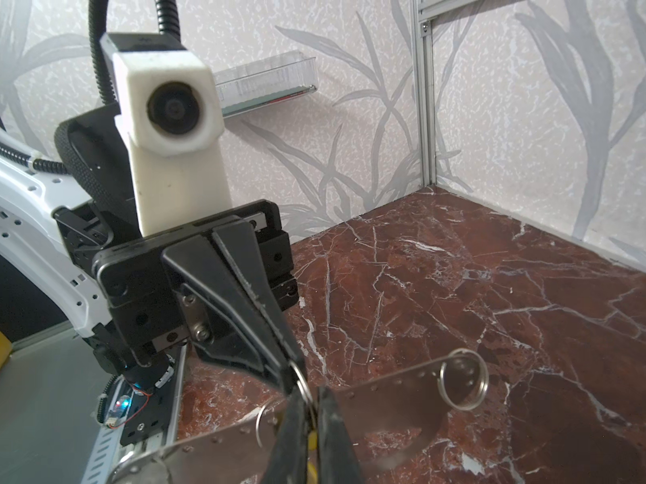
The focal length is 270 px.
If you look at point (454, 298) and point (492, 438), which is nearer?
point (492, 438)

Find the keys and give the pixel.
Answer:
(393,402)

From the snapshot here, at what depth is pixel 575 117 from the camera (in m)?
0.469

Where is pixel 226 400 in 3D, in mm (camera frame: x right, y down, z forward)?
(-148, 226, 407)

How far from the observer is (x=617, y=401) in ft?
0.996

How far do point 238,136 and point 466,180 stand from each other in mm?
591

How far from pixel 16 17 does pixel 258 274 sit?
28.69 inches

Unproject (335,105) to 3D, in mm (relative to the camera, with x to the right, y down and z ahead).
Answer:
(30, -323, 696)

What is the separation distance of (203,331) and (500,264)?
0.518 m

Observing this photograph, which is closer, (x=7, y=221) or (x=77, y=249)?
(x=77, y=249)

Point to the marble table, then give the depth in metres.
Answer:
(519, 293), 0.438 metres

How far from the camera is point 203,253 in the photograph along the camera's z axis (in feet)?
0.409

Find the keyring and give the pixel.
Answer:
(312,444)

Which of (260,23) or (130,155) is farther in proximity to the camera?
(260,23)

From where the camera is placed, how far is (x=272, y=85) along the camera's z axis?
21.93 inches

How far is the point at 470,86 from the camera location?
62.3 centimetres

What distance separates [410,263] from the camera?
55.7cm

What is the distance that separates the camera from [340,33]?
2.079ft

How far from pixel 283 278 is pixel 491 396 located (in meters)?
0.308

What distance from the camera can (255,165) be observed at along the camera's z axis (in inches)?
27.29
